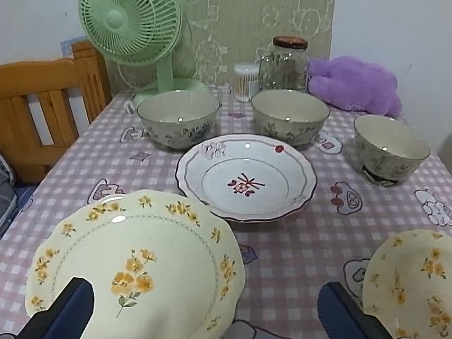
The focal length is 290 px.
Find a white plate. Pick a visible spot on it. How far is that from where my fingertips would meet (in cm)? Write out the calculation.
Where the fingertips would meet: at (204, 275), depth ≈ 13.1 cm
White plate: at (248, 177), depth ≈ 39.9 cm
Forward = object depth - fingertip depth = 39.9 - 13.1 = 26.8 cm
Right of the fingertips ≈ 5.9 cm
Down from the fingertips ≈ -6.5 cm
Distance = sqrt(forward^2 + right^2 + down^2) = sqrt(26.8^2 + 5.9^2 + (-6.5)^2) = 28.2 cm
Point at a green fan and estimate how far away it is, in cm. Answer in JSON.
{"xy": [129, 1], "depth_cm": 37.6}
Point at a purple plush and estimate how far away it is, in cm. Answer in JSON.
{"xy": [353, 85], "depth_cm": 53.6}
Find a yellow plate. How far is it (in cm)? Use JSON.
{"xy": [416, 286], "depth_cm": 24.7}
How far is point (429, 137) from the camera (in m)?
0.66
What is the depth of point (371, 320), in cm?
7.9
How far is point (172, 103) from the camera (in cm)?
47.5
